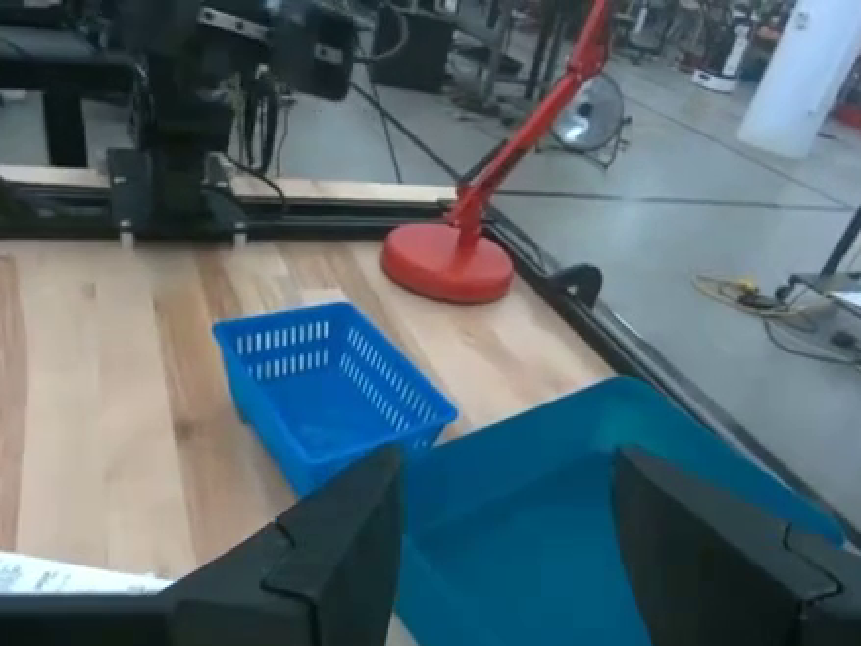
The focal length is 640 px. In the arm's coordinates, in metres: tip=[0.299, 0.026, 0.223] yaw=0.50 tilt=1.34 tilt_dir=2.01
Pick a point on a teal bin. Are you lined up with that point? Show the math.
Teal bin: at (575, 531)
Going straight down, the gripper lands: below the picture
Offset right in the picture ≈ 0.137 m
Offset up in the picture ≈ 0.218 m
Picture right, in the arm's axes = (cos(yaw), sin(yaw)) = (cos(0.50), sin(0.50)) = (0.878, 0.479)
Picture up, in the arm's axes = (-sin(yaw), cos(yaw)) = (-0.479, 0.878)
Move = offset right · picture right + offset up · picture up = 0.137 · (0.878, 0.479) + 0.218 · (-0.479, 0.878) = (0.016, 0.257) m
New position = tip + move = (0.299, 0.026) + (0.016, 0.257) = (0.315, 0.283) m
Distance to move = √(0.016² + 0.257²) = 0.257 m
Lined up (within 0.02 m)? 0.257 ≥ 0.02, so no
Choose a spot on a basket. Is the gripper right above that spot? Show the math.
Basket: at (332, 389)
Going straight down, the gripper lands: below the picture
Offset right in the picture ≈ -0.047 m
Offset up in the picture ≈ 0.324 m
Picture right, in the arm's axes = (cos(yaw), sin(yaw)) = (cos(0.50), sin(0.50)) = (0.878, 0.479)
Picture up, in the arm's axes = (-sin(yaw), cos(yaw)) = (-0.479, 0.878)
Move = offset right · picture right + offset up · picture up = -0.047 · (0.878, 0.479) + 0.324 · (-0.479, 0.878) = (-0.196, 0.262) m
New position = tip + move = (0.299, 0.026) + (-0.196, 0.262) = (0.103, 0.288) m
Distance to move = √((-0.196)² + 0.262²) = 0.327 m
Lined up (within 0.02 m)? 0.327 ≥ 0.02, so no
